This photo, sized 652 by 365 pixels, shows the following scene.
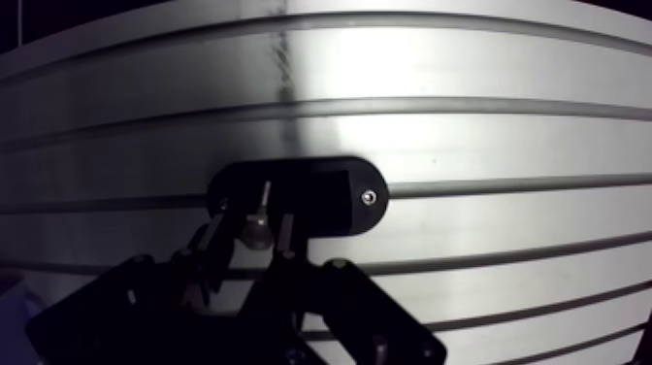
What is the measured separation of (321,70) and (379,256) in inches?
4.56

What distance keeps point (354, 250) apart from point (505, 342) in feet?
0.478

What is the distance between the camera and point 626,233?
0.219 meters

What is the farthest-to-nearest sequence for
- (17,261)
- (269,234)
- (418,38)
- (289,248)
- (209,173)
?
(17,261), (209,173), (418,38), (269,234), (289,248)

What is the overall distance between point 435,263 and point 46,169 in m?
0.282

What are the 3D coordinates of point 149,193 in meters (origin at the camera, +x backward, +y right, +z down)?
(-0.218, -0.109, 0.001)

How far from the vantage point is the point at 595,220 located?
21.7cm

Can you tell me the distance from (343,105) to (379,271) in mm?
106

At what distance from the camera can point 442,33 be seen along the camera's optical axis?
191 millimetres

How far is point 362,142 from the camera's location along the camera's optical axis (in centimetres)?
20.8

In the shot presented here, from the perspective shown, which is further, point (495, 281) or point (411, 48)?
point (495, 281)

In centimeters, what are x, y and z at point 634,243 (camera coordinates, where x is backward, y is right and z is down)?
(-22.4, 25.6, 4.2)

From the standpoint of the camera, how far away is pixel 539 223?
0.717 feet

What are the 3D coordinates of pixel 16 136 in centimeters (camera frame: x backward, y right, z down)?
(-20.9, -23.2, -4.3)

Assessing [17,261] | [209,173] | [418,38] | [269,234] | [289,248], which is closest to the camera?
[289,248]

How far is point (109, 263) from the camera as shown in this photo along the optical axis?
233 millimetres

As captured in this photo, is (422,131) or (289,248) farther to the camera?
(422,131)

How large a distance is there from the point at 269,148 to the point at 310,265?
0.095 meters

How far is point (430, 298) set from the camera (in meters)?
0.234

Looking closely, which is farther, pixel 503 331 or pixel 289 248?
pixel 503 331

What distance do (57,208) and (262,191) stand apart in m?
0.169

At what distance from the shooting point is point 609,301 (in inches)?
9.32

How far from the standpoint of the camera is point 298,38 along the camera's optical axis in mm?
194
